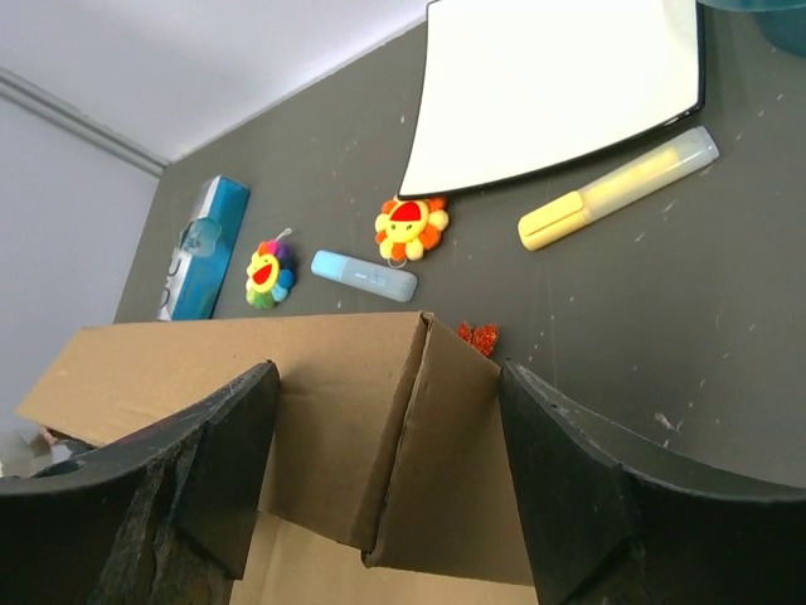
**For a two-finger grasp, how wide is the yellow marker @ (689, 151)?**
2.1 cm.

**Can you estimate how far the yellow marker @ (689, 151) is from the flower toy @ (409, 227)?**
19.1 cm.

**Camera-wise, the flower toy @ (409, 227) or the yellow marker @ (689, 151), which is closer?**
The yellow marker.

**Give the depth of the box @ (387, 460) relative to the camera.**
11.6 cm.

